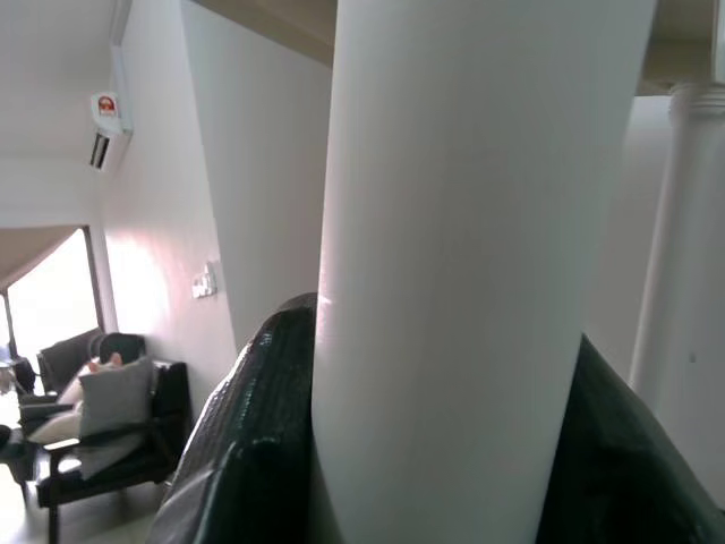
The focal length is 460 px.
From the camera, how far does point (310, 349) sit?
0.210ft

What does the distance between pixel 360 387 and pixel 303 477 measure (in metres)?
0.01

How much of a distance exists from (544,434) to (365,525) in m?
0.03

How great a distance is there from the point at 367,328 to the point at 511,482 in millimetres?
27

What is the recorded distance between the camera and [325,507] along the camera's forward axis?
0.190ft

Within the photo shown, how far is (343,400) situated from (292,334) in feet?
0.04

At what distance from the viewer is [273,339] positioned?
65 millimetres

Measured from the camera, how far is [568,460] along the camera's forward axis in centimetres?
5.8

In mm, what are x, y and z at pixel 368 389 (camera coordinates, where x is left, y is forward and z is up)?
(-1, 55, -15)

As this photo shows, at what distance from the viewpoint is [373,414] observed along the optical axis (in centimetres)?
5.5

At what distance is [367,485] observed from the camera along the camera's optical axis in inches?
2.19

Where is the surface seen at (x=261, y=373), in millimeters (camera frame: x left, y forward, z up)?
(13, 60, -14)

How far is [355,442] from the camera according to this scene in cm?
5.6

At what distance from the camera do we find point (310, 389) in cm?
6.0

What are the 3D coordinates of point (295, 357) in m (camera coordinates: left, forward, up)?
(0.009, 0.063, -0.013)

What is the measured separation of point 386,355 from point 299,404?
1.3 centimetres

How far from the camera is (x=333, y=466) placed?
57 millimetres

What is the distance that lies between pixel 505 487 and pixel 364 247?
0.04m
